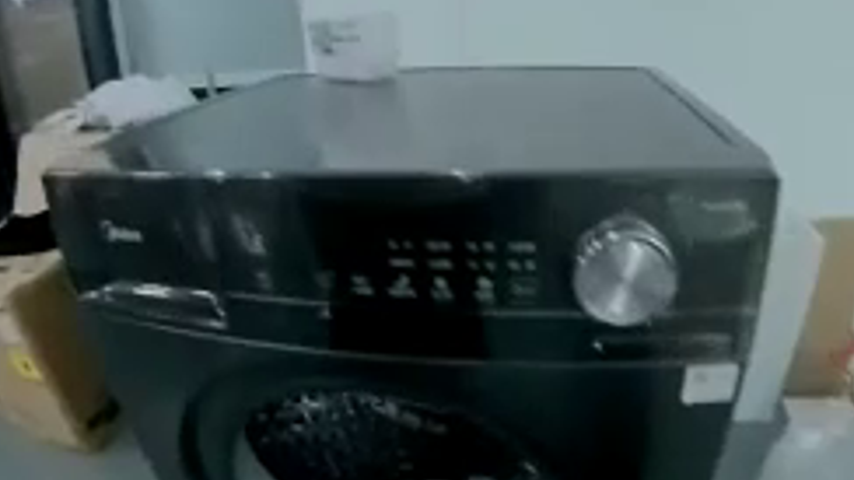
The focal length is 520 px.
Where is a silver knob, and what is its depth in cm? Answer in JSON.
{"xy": [621, 268], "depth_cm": 32.0}
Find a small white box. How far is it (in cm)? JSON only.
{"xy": [351, 43], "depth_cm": 68.8}
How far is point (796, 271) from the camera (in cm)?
108.6
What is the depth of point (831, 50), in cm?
103.6
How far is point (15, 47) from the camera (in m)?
1.73
